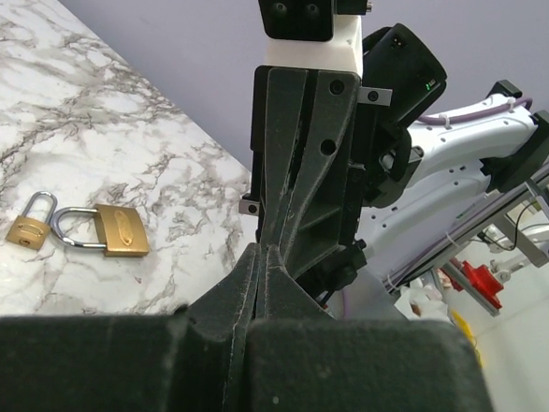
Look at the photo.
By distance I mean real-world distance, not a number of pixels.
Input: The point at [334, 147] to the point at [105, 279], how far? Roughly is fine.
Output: approx 30 centimeters
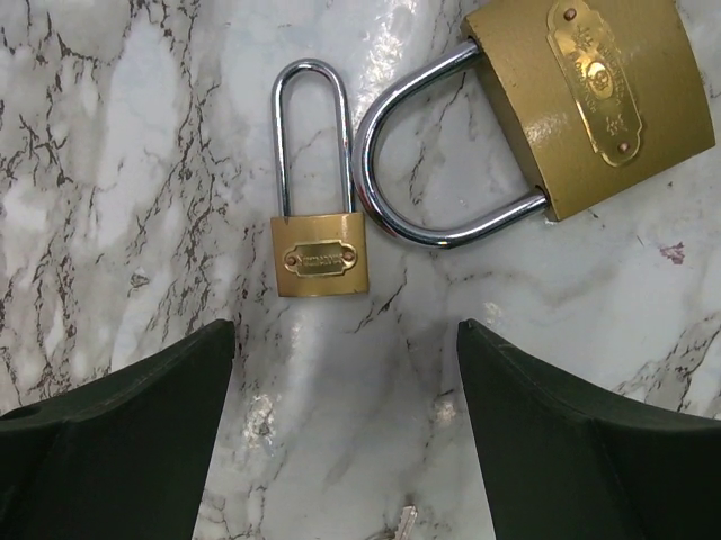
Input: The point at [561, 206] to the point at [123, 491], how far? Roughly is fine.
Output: approx 13 centimeters
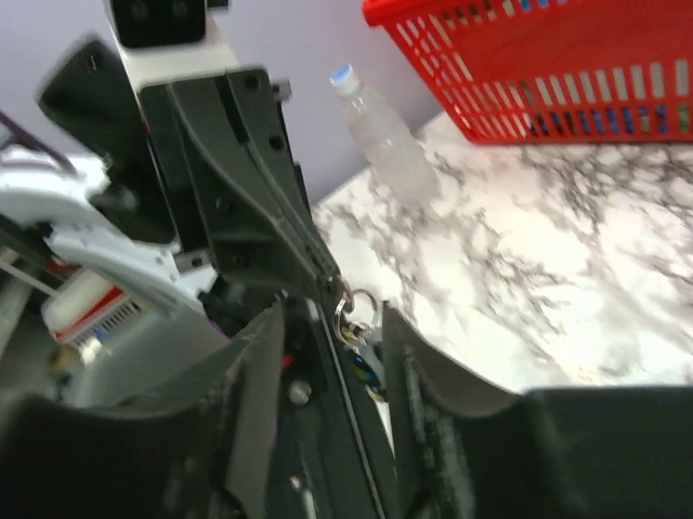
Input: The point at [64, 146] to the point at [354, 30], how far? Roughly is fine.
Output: approx 45 centimeters
